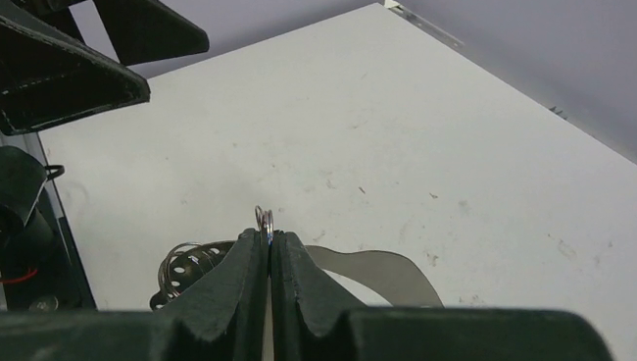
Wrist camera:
Input: Is the camera more than 40 inches away from pixel (100,307)?
Output: No
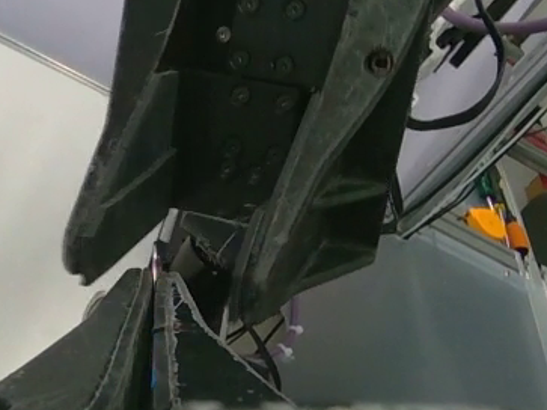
Input: Is the camera more than 6 inches away from pixel (247,196)?
Output: Yes
